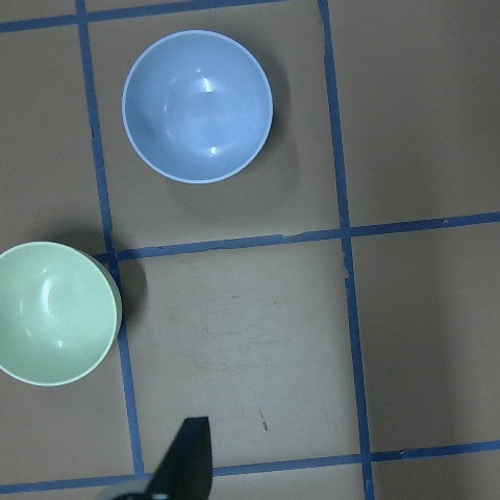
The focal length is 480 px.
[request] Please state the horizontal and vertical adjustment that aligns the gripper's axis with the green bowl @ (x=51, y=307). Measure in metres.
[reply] left by 0.288 metres / down by 0.038 metres
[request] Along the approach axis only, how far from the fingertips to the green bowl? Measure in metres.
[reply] ~0.330 metres
